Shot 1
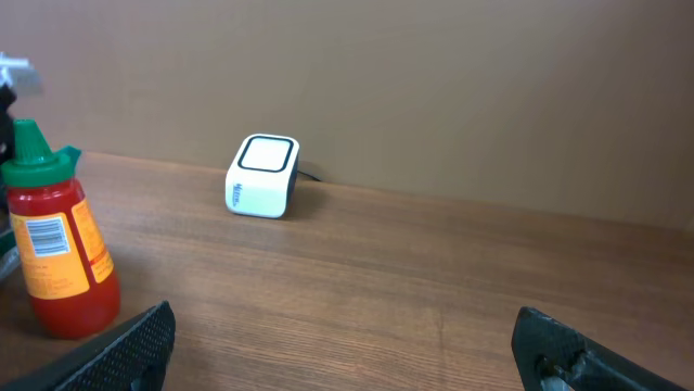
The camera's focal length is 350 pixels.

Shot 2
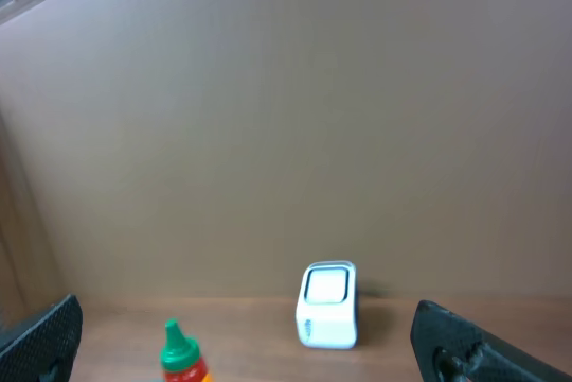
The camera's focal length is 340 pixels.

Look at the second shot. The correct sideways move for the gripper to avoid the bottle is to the right.
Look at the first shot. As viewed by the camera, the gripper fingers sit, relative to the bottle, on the right.
